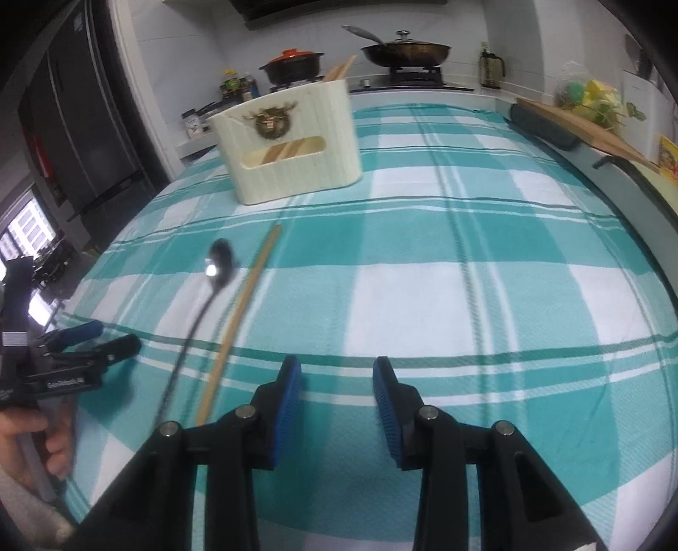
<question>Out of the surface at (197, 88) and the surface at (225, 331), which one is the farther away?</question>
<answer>the surface at (197, 88)</answer>
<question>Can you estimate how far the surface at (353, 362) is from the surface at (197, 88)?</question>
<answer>117.4 cm</answer>
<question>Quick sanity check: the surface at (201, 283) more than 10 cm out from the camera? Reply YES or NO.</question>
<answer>YES</answer>
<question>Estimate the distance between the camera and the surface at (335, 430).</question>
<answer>11.6 cm</answer>
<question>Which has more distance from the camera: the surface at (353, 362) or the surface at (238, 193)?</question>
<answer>the surface at (238, 193)</answer>
